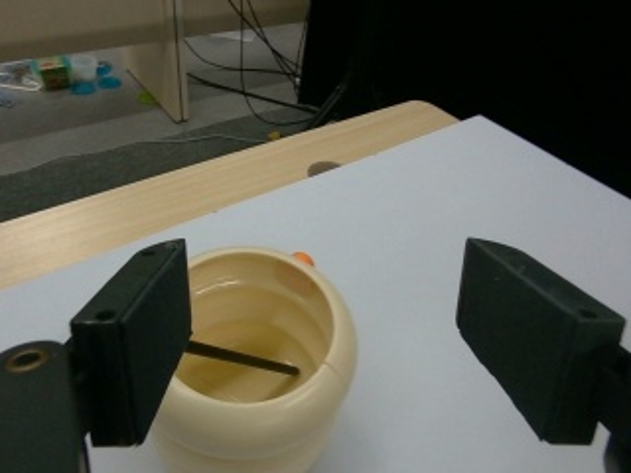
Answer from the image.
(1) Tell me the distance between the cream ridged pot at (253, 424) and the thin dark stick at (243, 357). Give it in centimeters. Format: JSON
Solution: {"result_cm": 8.3}
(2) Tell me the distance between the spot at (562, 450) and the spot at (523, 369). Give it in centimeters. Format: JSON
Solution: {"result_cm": 24.6}
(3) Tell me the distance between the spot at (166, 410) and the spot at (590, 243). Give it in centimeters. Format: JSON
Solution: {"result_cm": 41.2}
